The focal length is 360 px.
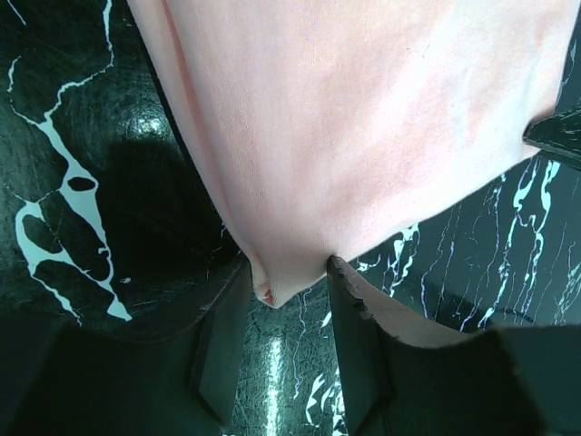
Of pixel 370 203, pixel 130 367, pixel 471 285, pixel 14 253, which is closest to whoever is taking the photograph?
pixel 130 367

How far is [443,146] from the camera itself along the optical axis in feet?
0.523

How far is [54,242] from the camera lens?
4.42 inches

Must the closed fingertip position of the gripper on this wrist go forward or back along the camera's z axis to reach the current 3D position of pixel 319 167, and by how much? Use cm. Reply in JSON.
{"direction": "back", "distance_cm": 1.9}

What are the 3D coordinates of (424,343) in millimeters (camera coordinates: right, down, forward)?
(23, 21, 60)

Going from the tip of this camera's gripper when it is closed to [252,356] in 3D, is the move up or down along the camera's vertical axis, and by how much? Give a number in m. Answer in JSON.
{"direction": "down", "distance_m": 0.046}

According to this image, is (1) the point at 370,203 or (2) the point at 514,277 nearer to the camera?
(1) the point at 370,203

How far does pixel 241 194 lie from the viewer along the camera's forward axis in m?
0.122

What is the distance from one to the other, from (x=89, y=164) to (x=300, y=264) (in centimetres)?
8.1

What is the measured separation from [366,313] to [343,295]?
0.027 metres

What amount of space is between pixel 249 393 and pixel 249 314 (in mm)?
45

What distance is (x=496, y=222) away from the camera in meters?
0.257

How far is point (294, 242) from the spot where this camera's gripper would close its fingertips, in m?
0.019

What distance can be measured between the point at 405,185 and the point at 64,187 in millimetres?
128

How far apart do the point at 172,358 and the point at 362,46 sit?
0.121 m

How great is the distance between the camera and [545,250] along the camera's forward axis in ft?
1.046

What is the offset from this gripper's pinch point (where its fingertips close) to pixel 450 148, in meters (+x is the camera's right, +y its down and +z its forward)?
(0.075, -0.053, 0.013)

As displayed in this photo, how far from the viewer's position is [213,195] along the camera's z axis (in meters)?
0.131

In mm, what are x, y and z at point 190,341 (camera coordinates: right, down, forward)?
(-20, 24, 71)

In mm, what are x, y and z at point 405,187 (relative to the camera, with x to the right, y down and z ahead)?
(49, -15, 153)

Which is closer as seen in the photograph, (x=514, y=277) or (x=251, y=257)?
(x=251, y=257)

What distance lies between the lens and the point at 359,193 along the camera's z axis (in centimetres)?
14.1

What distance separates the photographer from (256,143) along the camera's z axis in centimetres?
11.9

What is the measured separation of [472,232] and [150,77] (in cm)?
22.2

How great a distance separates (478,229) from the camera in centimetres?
24.7

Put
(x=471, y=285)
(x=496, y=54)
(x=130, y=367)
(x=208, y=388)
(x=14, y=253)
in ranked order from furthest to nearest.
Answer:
(x=471, y=285)
(x=496, y=54)
(x=14, y=253)
(x=208, y=388)
(x=130, y=367)

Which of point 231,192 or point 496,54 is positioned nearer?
point 231,192
